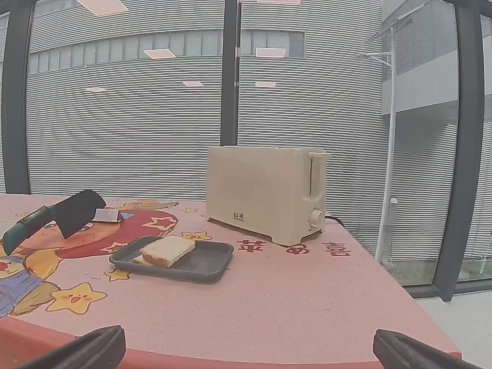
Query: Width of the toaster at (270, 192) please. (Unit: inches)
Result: 6.0
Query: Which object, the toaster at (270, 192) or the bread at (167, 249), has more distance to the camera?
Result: toaster
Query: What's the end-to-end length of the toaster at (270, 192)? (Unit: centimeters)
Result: 24.0
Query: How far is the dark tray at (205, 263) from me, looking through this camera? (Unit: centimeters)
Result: 36.3
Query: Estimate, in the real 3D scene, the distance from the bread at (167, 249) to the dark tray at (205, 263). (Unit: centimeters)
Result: 5.5
